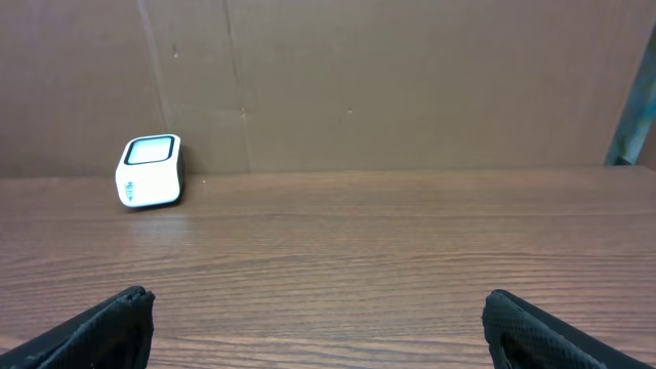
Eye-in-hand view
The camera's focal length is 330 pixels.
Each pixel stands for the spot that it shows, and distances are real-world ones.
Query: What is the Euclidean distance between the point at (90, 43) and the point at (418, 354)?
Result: approx. 67.6 centimeters
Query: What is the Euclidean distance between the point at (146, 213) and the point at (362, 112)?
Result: approx. 39.7 centimeters
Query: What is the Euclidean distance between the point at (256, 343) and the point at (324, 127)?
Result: approx. 40.2 centimeters
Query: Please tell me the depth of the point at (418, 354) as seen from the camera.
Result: approx. 28.2 centimeters
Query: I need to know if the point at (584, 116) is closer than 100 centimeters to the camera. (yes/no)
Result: yes
